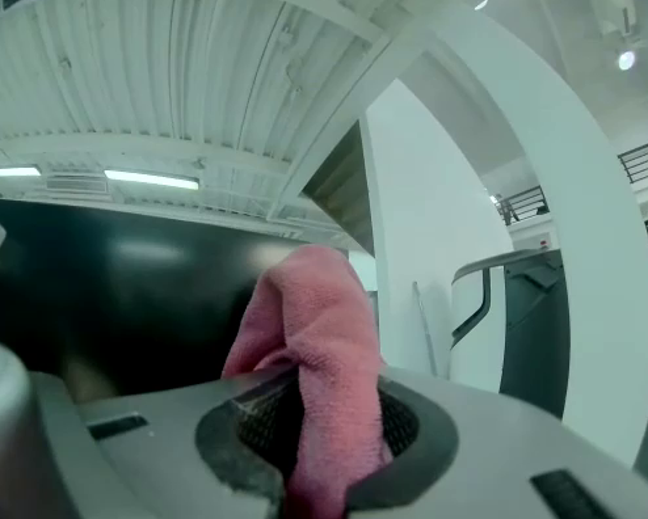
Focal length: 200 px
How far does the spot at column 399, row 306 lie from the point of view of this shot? About 106.8 centimeters.
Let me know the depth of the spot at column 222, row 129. About 175.7 centimeters.
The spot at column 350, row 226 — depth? About 290.3 centimeters.
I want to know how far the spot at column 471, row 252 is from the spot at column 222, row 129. About 288.0 centimeters.
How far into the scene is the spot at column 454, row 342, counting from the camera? About 94.2 centimeters.
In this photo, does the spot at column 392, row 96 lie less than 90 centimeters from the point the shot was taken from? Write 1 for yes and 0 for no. 0
